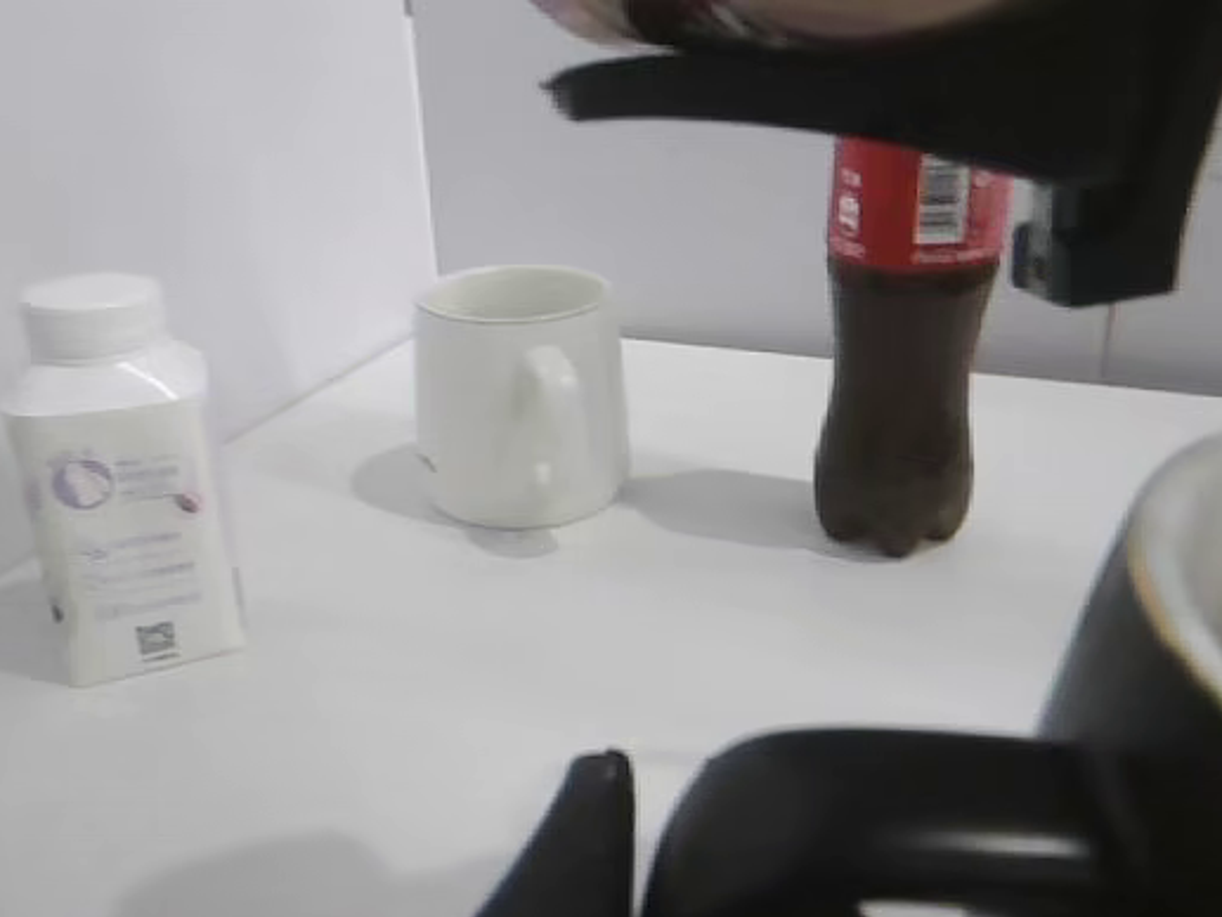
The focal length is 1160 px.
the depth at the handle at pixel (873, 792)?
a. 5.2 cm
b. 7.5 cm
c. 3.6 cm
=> b
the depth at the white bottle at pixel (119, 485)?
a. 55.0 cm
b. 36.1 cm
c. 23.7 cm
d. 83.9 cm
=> b
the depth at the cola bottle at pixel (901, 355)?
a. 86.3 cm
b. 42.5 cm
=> b
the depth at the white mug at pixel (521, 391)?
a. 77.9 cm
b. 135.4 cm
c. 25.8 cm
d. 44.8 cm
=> d
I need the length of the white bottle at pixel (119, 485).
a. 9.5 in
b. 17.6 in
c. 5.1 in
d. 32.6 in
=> c
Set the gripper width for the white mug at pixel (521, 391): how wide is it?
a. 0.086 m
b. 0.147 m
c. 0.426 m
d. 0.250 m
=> a
